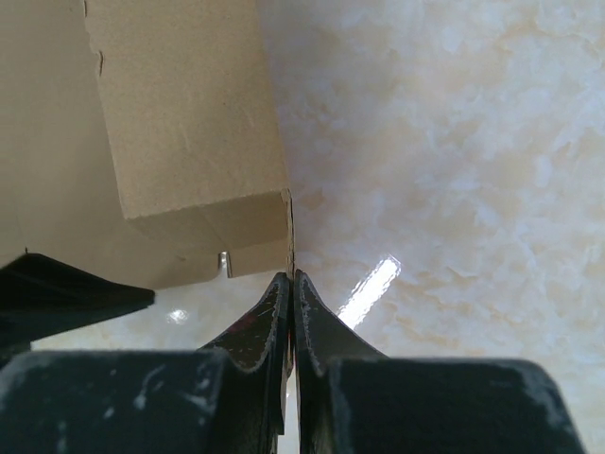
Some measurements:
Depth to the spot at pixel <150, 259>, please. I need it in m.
Around 0.318 m.

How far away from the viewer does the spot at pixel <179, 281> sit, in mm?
Around 322 mm.

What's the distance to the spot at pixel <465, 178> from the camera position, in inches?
Around 11.9 in.

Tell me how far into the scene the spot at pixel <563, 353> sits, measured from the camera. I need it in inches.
Around 12.2 in.

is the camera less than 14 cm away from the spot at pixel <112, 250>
No.

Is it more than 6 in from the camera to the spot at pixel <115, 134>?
No.

